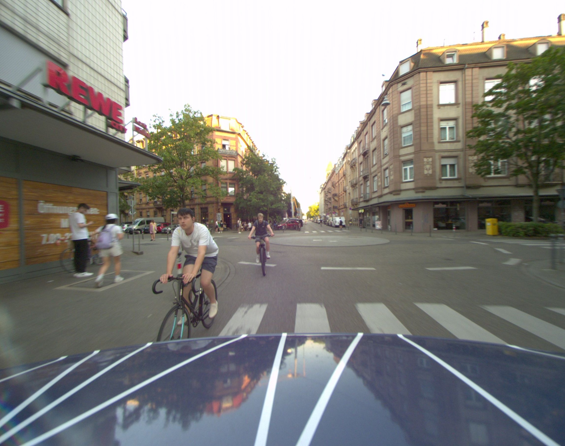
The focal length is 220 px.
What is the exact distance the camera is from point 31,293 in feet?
16.5

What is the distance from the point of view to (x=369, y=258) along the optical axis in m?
8.70

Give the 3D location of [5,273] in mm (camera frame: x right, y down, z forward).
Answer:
(-6392, 1171, 5272)

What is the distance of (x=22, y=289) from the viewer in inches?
211

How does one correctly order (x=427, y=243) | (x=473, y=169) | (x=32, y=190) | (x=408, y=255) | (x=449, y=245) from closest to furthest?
(x=32, y=190), (x=408, y=255), (x=449, y=245), (x=427, y=243), (x=473, y=169)

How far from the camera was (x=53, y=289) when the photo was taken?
5305mm

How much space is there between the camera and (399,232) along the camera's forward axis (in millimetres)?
22542

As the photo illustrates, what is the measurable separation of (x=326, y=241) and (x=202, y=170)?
22096 mm

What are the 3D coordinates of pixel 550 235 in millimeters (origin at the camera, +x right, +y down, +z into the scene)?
(18104, 850, 14936)

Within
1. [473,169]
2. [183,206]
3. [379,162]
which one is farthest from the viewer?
[183,206]

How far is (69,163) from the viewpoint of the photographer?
666cm

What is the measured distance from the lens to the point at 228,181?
114 feet

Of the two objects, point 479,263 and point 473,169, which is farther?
point 473,169

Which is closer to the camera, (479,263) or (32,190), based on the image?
(32,190)

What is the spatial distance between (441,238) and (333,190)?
56338 mm

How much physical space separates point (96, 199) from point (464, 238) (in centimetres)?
2175

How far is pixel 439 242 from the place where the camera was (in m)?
13.5

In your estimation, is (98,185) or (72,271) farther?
(98,185)

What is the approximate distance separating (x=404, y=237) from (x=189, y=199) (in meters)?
29.9

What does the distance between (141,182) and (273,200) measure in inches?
690

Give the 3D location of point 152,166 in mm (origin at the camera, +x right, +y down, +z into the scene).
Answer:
(-4582, -1986, 7943)

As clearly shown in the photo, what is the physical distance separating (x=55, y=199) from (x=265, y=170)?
2858 cm

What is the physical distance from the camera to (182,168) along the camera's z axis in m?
30.9
